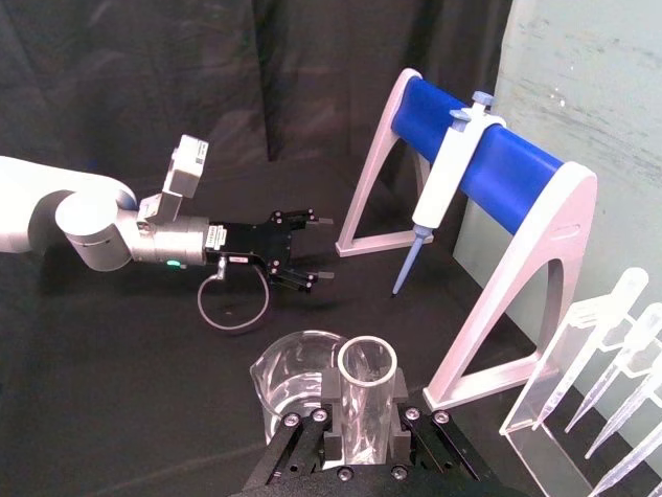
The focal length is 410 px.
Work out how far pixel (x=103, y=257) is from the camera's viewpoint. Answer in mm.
Pixel (x=103, y=257) is at a depth of 453 millimeters.
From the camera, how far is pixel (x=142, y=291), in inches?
The range from the camera to pixel (x=142, y=291) is 22.1 inches.
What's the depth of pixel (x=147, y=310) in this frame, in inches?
From the viewpoint of this photo, pixel (x=147, y=310) is 21.1 inches away.
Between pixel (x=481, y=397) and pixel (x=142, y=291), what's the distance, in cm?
Measured point to point, pixel (x=481, y=397) and pixel (x=142, y=291) are 45.1 centimeters apart.
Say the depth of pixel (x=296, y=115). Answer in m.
The distance from the camera to pixel (x=296, y=115) is 0.849 meters.
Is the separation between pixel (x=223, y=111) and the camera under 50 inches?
yes
